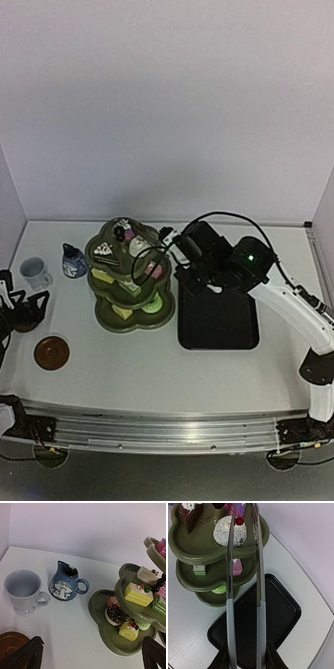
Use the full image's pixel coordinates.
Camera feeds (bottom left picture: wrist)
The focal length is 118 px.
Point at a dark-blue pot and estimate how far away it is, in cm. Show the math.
Position in the image: (64, 584)
Edges: (52, 577), (88, 590)
Size in pixels = sqrt((88 - 52)^2 + (590 - 577)^2) = 38 px
Actual size ≈ 11.1 cm
Distance = focal length * actual size / size in pixels = 118 * 11.1 / 38 = 34.5 cm
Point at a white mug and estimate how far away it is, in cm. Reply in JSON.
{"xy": [22, 591], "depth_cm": 26.3}
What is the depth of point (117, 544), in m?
0.58
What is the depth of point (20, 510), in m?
0.35
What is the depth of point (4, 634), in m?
0.20
